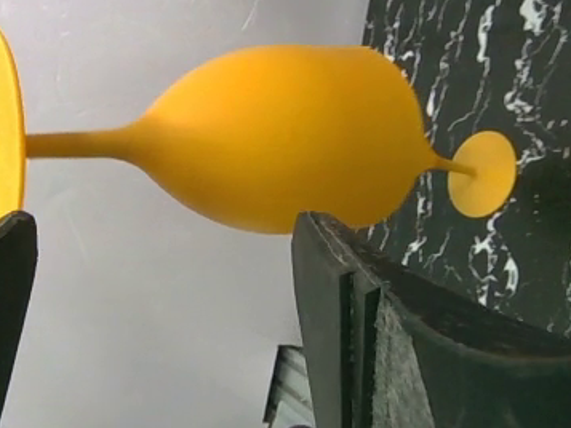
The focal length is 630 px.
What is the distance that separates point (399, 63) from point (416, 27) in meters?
0.041

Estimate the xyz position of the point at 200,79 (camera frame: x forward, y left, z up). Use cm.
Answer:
(22.2, 3.1, 4.9)

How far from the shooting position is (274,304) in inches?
30.91

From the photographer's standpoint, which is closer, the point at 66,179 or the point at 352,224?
the point at 352,224

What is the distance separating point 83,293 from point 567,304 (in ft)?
1.521

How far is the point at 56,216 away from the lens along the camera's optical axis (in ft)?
2.152

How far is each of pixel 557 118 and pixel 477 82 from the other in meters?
0.099

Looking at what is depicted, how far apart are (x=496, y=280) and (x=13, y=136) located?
0.439m

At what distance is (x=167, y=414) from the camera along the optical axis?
2.423 ft

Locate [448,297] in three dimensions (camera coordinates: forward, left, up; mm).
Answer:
(98, -23, -12)

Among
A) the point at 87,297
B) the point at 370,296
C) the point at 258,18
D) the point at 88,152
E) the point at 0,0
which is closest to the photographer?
the point at 370,296

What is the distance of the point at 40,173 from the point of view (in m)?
0.644

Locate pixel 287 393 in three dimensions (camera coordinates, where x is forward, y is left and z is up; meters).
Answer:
(0.780, 0.001, -0.213)

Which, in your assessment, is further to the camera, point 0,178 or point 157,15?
point 157,15

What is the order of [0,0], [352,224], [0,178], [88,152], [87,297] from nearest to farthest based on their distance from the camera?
[0,178] < [88,152] < [352,224] < [0,0] < [87,297]

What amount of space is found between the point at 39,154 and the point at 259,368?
63.3 cm

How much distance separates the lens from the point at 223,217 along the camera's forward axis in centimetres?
23.9

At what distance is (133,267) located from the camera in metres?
0.701

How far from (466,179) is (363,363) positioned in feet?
1.633

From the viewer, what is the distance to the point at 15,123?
0.546 feet

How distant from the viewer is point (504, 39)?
561 millimetres

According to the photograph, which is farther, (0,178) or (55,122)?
(55,122)

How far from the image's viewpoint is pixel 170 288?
72.4 centimetres
